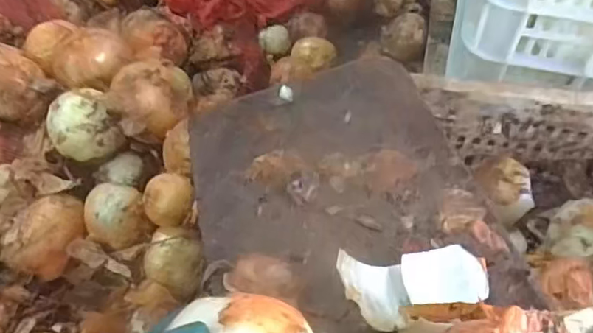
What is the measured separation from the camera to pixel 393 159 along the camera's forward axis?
0.481 m

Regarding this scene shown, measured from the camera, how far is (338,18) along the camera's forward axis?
967 mm

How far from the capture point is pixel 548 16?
1.818 ft

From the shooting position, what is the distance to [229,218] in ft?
1.509

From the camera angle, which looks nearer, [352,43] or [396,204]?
[396,204]

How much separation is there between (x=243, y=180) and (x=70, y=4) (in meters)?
0.601

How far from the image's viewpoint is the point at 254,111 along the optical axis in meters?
0.508

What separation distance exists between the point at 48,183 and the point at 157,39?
258 mm

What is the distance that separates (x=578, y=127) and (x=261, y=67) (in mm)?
495

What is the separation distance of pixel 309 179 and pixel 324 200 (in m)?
0.023

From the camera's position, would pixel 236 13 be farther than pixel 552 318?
Yes

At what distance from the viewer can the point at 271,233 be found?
0.452m

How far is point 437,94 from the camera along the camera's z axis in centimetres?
54.7

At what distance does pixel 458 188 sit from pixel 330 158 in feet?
0.371

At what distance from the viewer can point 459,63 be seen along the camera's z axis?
2.243 feet

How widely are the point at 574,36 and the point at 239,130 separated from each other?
360mm

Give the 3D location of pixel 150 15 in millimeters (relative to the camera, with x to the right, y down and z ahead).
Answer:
(-216, -225, 811)

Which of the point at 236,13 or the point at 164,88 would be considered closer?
the point at 164,88

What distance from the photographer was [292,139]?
19.50 inches

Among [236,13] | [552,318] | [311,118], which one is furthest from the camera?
[236,13]

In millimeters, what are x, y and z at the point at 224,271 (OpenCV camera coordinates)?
(-57, 83, 432)

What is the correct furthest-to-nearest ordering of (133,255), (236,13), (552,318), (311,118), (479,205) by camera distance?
(236,13), (133,255), (311,118), (479,205), (552,318)

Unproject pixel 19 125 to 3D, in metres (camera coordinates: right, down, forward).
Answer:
(-0.384, -0.057, 0.758)
